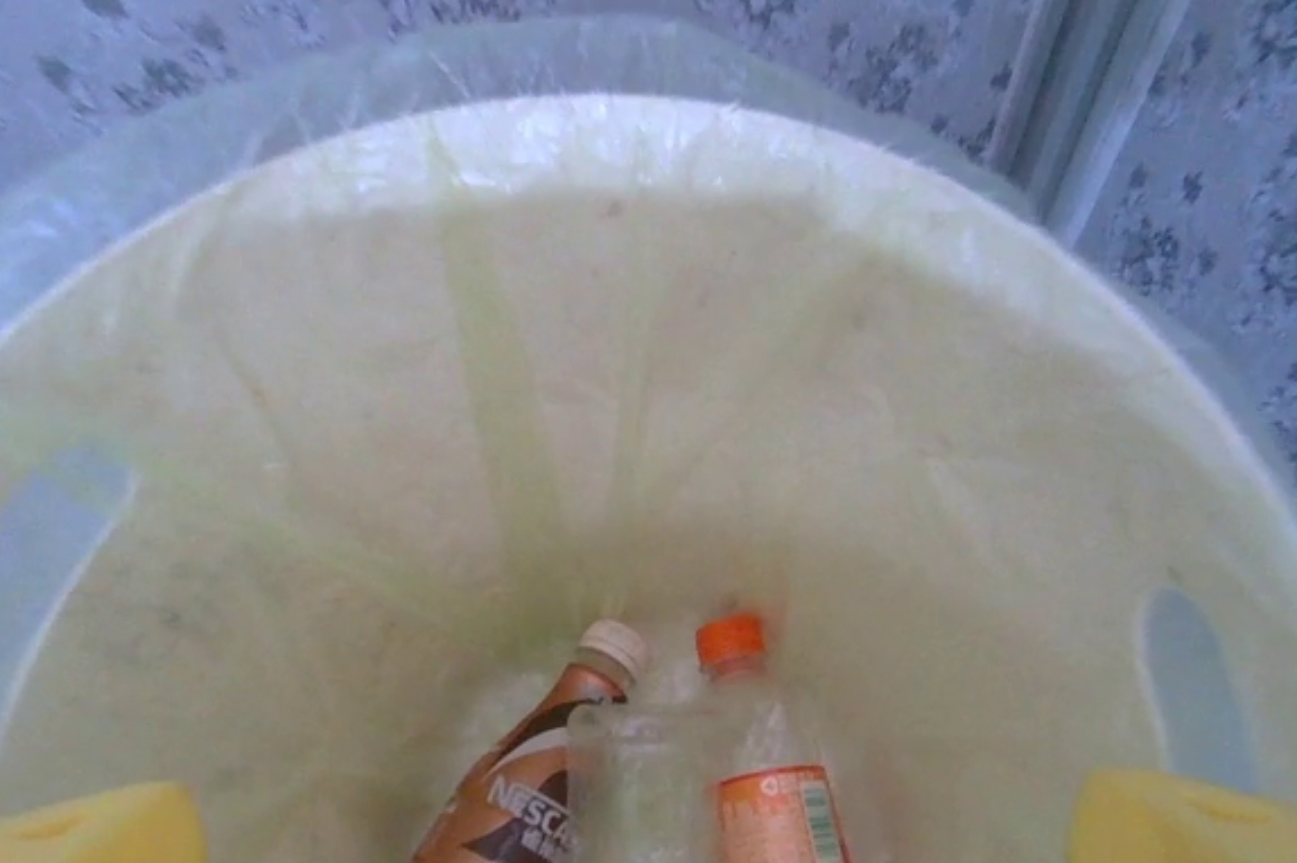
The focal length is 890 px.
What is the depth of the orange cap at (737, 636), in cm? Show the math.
Real span ≈ 3.2 cm
Opposite edges: (697, 651), (763, 627)
Span in pixels = sqrt((763 - 697)^2 + (651 - 627)^2) = 70 px
Depth = focal length * real span / span in pixels = 890 * 3.2 / 70 = 40.7 cm
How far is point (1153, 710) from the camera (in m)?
0.169
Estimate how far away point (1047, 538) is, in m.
0.195
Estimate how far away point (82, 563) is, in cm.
21.1
